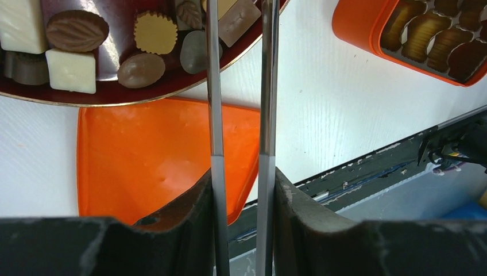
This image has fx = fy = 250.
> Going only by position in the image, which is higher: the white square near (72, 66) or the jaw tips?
the white square near (72, 66)
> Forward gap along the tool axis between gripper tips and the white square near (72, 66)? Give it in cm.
6.5
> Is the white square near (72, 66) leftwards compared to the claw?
yep
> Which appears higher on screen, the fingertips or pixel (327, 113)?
pixel (327, 113)
